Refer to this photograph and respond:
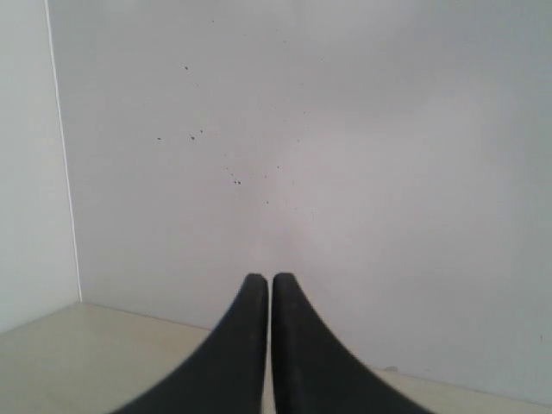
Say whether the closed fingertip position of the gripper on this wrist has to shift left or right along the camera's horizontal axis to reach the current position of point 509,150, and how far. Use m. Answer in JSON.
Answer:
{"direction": "right", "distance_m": 0.343}

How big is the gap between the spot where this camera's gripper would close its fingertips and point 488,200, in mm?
619

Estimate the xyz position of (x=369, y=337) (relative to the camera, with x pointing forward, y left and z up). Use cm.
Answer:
(75.9, -16.8, -26.3)

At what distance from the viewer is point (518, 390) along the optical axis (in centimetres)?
65.9

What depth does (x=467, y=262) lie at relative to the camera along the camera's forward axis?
67.2 centimetres

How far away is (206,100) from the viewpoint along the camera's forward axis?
85.0cm

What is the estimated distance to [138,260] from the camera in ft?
3.280

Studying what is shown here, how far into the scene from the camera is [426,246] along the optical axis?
69.6cm

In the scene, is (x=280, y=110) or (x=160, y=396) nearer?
(x=160, y=396)

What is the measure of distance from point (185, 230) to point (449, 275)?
0.531 meters

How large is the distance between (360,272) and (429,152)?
0.238 metres

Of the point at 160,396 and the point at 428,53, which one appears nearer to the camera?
the point at 160,396

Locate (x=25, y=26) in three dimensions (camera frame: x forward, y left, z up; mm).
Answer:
(960, 558, 365)

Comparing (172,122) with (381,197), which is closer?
(381,197)

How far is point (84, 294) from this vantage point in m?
1.106

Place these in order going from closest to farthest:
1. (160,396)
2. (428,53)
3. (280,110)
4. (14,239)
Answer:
(160,396)
(428,53)
(280,110)
(14,239)

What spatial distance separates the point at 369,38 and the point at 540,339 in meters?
0.531

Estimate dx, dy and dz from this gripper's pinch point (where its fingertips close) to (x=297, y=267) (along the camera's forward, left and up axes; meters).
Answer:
(0.689, -0.043, -0.118)

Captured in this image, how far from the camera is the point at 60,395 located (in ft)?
2.291

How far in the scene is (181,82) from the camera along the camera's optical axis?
87.2 cm

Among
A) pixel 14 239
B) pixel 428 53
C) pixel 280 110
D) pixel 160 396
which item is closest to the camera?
pixel 160 396

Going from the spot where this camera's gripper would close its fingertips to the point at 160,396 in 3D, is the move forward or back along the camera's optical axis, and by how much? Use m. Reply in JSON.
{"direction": "back", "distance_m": 0.058}

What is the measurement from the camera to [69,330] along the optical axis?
0.952m

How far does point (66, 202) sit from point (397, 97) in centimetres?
83.2

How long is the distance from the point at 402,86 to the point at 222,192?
1.305 ft

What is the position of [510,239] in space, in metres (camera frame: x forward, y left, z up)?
(0.641, -0.351, -0.075)

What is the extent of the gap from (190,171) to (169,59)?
0.232m
